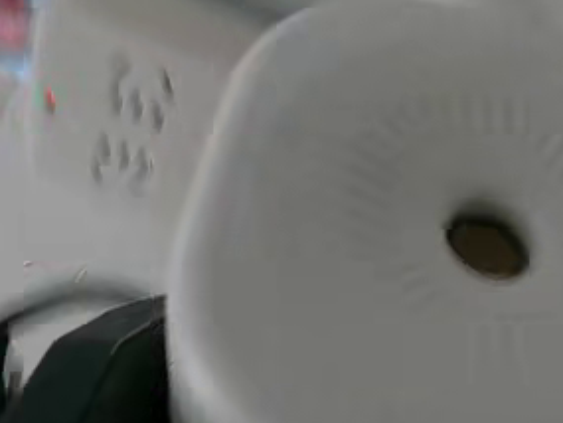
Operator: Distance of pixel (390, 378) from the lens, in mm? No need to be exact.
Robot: about 68 mm
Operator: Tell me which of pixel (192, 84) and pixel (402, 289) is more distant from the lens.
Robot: pixel (192, 84)
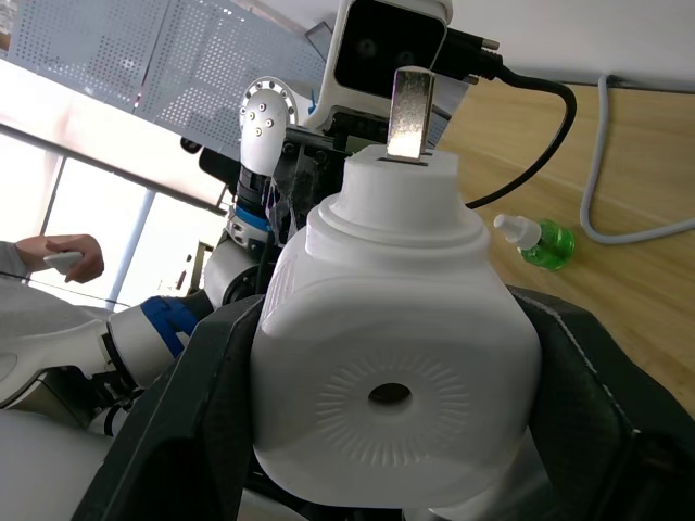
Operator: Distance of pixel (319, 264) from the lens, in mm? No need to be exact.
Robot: about 80 mm
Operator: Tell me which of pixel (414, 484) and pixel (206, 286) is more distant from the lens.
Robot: pixel (206, 286)
